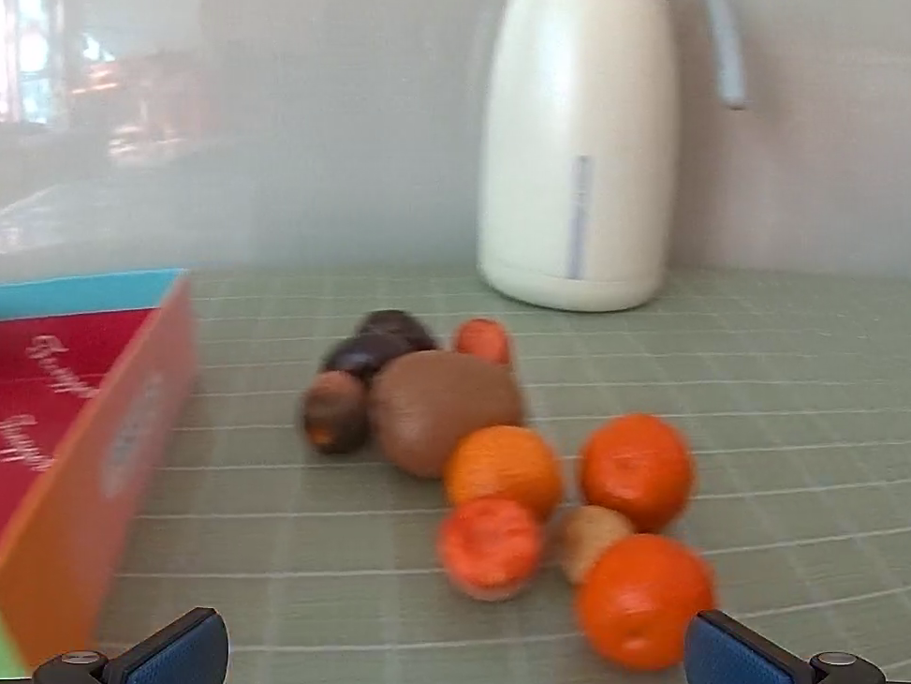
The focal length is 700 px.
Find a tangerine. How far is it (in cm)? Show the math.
Location: (642, 611)
Edges: (605, 660), (678, 541)
Size in pixels = √((678 − 605)² + (660 − 541)²) = 140 px
Physical size ≈ 3.8 cm
Depth = focal length × physical size / size in pixels = 700 × 3.8 / 140 = 19.0 cm
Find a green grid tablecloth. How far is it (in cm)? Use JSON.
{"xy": [881, 400], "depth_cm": 34.5}
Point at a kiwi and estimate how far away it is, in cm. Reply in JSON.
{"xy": [446, 409], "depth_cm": 25.0}
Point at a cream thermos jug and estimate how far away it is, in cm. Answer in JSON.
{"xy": [577, 119], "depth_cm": 37.3}
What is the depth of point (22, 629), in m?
0.143
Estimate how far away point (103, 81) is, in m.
0.441
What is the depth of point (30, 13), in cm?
40.0
